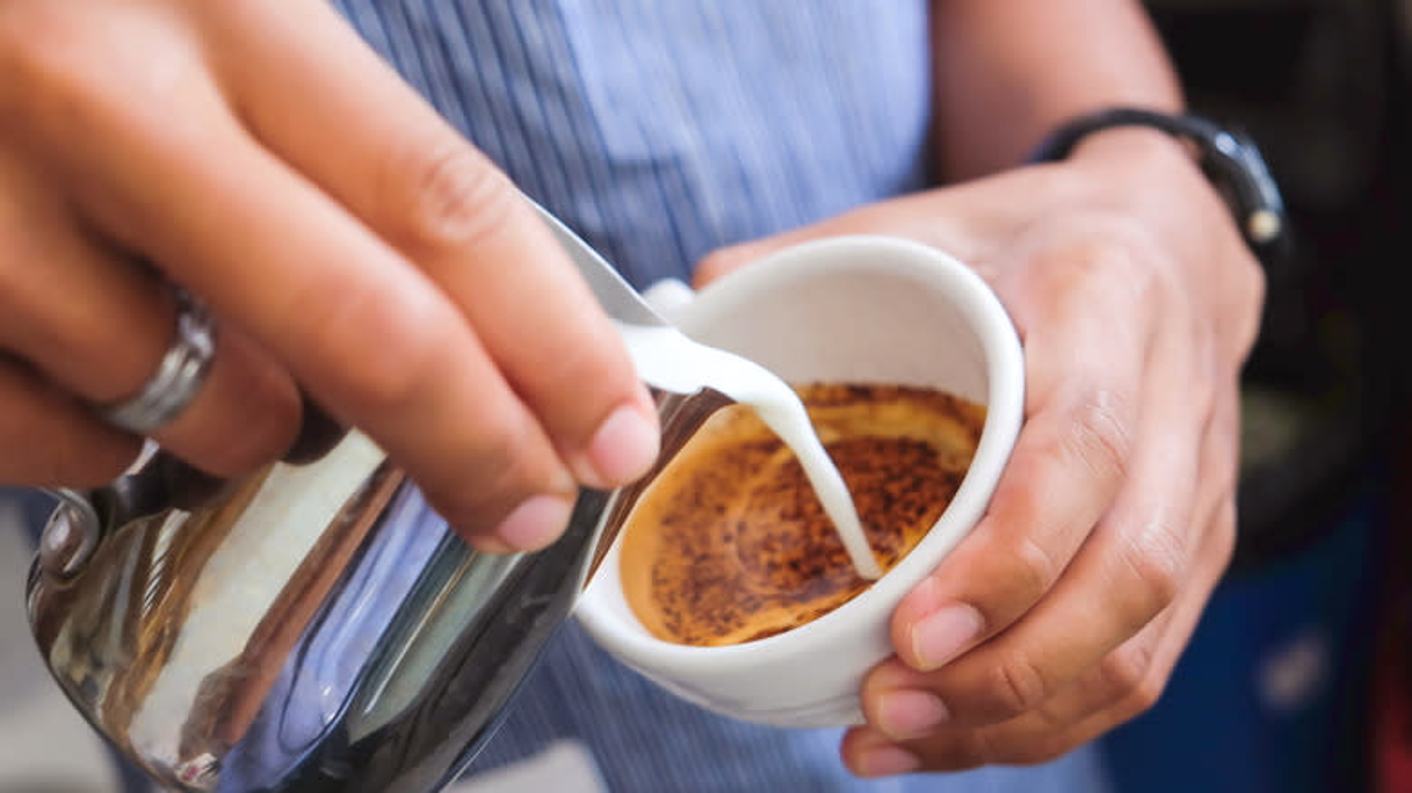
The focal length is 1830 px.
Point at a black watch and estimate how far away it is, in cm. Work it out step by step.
Position in the image: (1213, 162)
Edges: (1079, 116), (1284, 207)
Apparent size = √((1284 − 1079)² + (207 − 116)²) = 224 px
True size ≈ 4.9 cm
Depth = focal length × true size / apparent size = 1830 × 4.9 / 224 = 40.0 cm
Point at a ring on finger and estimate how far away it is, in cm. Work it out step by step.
Position in the image: (171, 373)
Edges: (133, 431), (209, 312)
Apparent size = √((209 − 133)² + (431 − 312)²) = 141 px
True size ≈ 1.7 cm
Depth = focal length × true size / apparent size = 1830 × 1.7 / 141 = 22.1 cm
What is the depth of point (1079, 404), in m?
0.303
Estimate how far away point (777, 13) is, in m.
0.396
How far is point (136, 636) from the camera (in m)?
0.251
